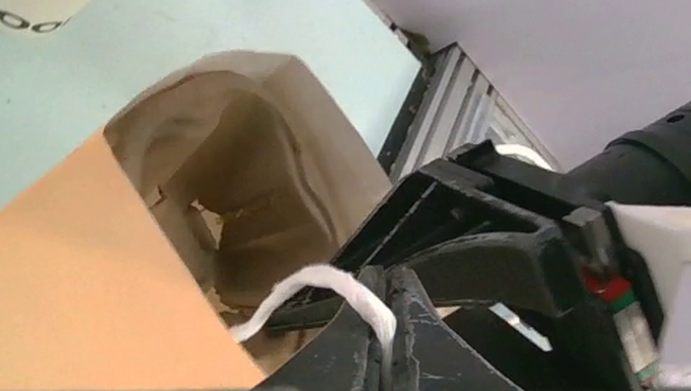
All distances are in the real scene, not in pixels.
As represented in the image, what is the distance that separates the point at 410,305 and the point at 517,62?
2.333 feet

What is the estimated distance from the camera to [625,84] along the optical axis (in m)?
0.73

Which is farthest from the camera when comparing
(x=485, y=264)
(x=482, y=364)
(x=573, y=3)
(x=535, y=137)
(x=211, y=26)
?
(x=535, y=137)

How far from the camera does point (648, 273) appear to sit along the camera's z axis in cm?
14.6

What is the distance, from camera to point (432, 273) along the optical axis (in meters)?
0.18

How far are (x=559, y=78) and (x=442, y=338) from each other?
73.3 cm

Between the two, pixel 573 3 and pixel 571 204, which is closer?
pixel 571 204

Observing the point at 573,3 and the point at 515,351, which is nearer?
the point at 515,351

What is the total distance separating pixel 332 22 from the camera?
25.63 inches

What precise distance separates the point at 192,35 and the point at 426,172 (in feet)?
1.23

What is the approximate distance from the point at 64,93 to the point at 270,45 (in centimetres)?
19.8

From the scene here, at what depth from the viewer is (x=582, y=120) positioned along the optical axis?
2.609 feet

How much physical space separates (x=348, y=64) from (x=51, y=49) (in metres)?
0.29

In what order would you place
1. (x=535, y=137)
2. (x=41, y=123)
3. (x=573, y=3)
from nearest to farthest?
(x=41, y=123)
(x=573, y=3)
(x=535, y=137)

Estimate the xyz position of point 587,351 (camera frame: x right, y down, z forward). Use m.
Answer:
(0.070, 0.045, 0.173)

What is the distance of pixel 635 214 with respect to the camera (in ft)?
0.48

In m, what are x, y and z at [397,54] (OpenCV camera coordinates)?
(0.060, -0.161, 0.706)

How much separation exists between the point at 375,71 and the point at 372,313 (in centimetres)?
58.9

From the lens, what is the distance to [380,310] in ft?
0.36

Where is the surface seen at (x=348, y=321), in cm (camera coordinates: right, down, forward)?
(0.1, 2.2, 10.6)

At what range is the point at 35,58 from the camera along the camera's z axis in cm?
44.8

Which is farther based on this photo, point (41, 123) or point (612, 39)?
point (612, 39)

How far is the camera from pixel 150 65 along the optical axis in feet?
1.65
